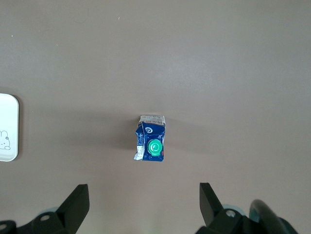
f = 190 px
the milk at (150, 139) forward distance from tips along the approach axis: 0.249 meters
